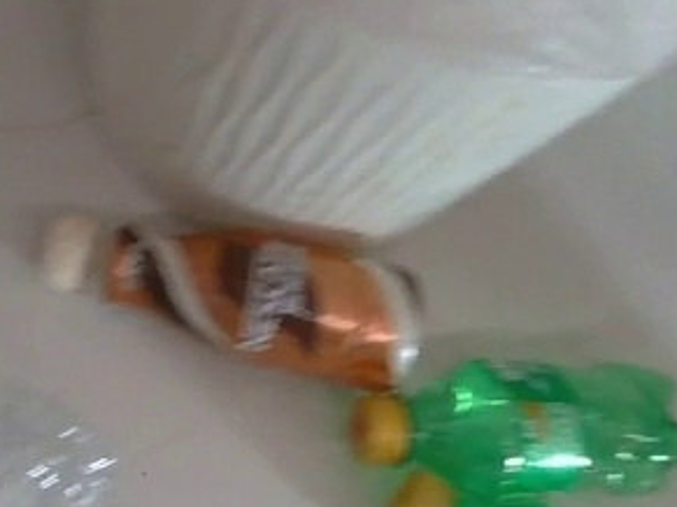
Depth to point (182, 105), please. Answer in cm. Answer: About 36.0 centimetres from the camera.
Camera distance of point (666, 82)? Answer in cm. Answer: 61.6 centimetres.
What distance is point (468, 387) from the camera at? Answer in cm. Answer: It's 41.9 centimetres away.
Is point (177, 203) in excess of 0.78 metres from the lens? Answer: no
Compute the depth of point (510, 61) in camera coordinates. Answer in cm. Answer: The depth is 26.7 centimetres.
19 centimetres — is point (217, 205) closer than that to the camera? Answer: no
